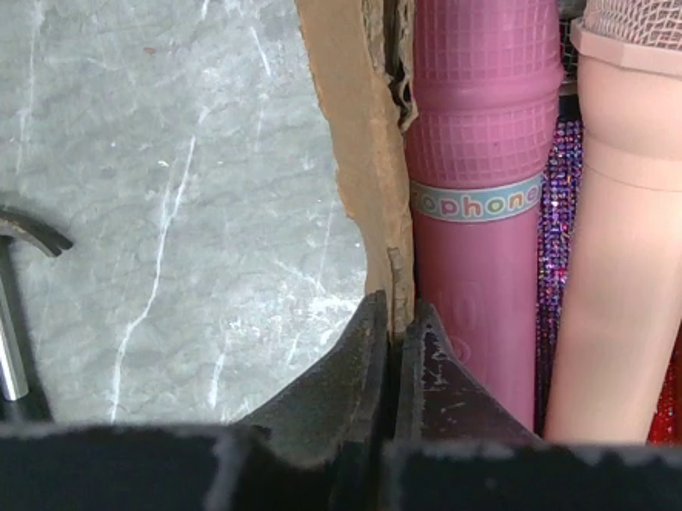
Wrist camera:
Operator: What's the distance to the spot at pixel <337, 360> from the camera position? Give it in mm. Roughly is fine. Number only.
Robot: 104
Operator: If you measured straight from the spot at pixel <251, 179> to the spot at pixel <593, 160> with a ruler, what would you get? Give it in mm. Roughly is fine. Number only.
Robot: 167
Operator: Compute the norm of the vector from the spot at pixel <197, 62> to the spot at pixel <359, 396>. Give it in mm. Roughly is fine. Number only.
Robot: 223
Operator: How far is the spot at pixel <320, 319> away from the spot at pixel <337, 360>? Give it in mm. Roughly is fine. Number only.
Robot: 203
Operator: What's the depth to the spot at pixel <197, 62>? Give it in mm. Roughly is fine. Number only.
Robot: 281
